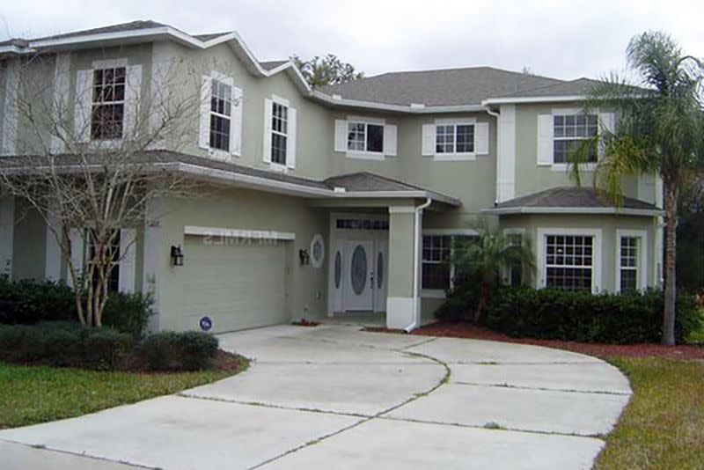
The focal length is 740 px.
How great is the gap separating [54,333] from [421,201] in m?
8.97

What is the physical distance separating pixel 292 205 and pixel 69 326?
7294mm

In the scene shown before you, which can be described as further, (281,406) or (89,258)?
(89,258)

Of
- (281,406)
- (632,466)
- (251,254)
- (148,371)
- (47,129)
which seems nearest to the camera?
(632,466)

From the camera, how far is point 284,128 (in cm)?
1788

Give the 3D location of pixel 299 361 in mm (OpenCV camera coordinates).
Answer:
(-879, 2121, 12500)

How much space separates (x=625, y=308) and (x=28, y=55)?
13.5 meters

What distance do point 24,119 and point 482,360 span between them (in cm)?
1030

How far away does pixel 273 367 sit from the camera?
11.8 m

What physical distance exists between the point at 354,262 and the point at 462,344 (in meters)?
5.92

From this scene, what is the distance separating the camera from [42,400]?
8625 millimetres

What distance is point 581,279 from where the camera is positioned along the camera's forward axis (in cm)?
1734

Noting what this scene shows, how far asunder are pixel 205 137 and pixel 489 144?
324 inches

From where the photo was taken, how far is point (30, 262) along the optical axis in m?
15.1

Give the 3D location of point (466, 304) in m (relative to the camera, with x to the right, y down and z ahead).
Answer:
(2.90, 1.74, 18.78)

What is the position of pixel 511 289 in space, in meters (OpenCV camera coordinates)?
(3.67, 1.25, 17.12)

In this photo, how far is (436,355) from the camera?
44.9 ft

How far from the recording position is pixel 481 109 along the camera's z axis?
19.7m

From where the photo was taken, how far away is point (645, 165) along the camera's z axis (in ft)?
49.4

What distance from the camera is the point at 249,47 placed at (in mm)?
16047

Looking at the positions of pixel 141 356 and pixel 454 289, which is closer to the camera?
pixel 141 356

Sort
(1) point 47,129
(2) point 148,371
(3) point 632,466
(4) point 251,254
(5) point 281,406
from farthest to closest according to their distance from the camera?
(4) point 251,254 → (1) point 47,129 → (2) point 148,371 → (5) point 281,406 → (3) point 632,466

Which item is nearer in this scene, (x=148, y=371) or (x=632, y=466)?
(x=632, y=466)
